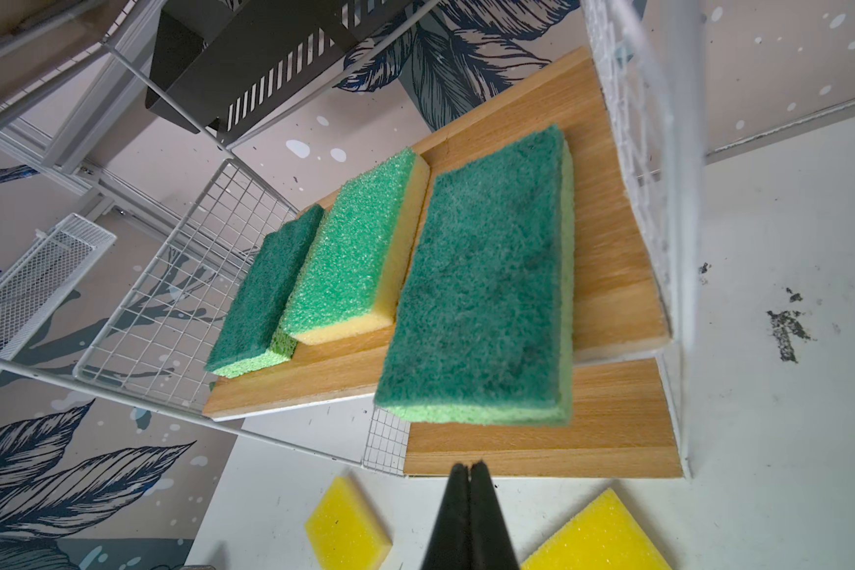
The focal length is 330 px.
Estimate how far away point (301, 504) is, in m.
0.47
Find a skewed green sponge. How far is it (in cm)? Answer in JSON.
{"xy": [341, 303], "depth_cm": 16.5}
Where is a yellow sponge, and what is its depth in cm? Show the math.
Location: (348, 538)
Edge pixels: (315, 554), (375, 517)
Size in the image = √((375 - 315)² + (554 - 517)²) = 70 px
Actual size ≈ 8.2 cm
Depth = focal length · actual size / size in the image = 330 · 8.2 / 70 = 38.7 cm
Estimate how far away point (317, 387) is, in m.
0.18
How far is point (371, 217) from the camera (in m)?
0.20
